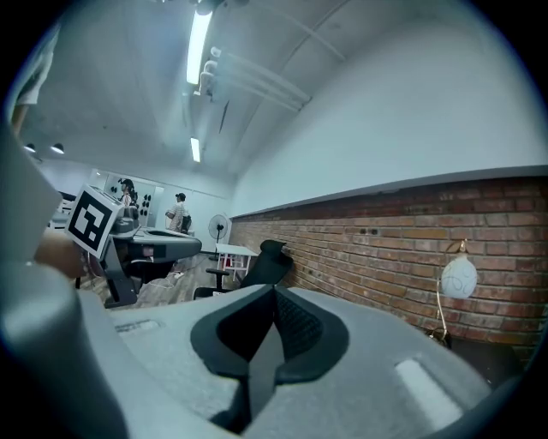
**Question:** Tell me how far into the scene the surface at <234, 280> sits, measured from the camera. Use feet. A rough figure will do. Just the number.
**Answer:** 8

**Question:** Tell me how far into the scene the surface at <322, 232> sits, measured from the camera. Use feet. A rough figure will do. Just the number.
**Answer:** 3

**Question:** Tell me how far into the scene the surface at <391, 191> sits, measured from the camera. Use feet. A rough figure will do. Just the number.
**Answer:** 2

**Question:** Tell me how far into the scene the surface at <262, 127> sits, measured from the camera. Use feet. A rough figure will do. Just the number.
**Answer:** 7

